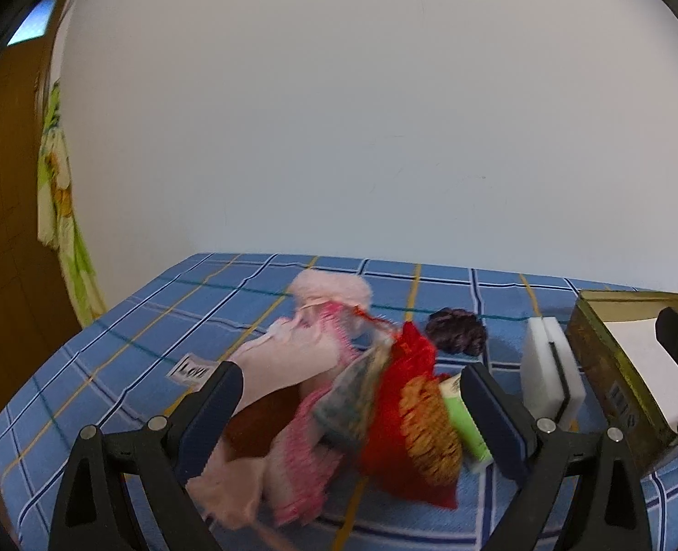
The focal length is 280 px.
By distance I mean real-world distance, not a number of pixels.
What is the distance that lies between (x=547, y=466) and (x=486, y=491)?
0.11 metres

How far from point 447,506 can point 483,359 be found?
5.43 inches

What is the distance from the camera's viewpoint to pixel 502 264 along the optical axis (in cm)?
34.9

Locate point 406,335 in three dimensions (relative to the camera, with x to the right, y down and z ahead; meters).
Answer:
(0.044, 0.039, 0.177)

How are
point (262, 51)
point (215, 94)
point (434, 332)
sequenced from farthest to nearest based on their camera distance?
point (215, 94), point (262, 51), point (434, 332)

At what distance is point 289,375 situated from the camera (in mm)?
175

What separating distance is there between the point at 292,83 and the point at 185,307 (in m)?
0.34

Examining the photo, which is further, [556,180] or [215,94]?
[215,94]

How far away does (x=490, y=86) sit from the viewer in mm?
251

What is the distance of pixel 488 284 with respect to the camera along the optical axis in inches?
12.66

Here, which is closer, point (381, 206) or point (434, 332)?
point (434, 332)

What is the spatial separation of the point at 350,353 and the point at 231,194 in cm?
36.6

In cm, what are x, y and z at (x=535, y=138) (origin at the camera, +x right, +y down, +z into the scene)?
(24.4, -17.4, 25.9)

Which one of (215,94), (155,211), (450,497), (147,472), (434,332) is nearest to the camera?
(147,472)

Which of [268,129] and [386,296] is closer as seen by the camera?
[386,296]

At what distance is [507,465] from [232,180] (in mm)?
488

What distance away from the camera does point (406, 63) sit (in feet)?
0.90

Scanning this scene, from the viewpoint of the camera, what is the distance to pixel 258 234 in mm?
464

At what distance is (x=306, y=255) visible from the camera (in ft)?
1.44

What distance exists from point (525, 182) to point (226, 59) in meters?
0.48

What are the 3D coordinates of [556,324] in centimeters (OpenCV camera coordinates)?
(15.7, 3.5, 15.8)

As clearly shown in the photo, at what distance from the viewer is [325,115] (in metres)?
0.34

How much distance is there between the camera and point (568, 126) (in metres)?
0.23
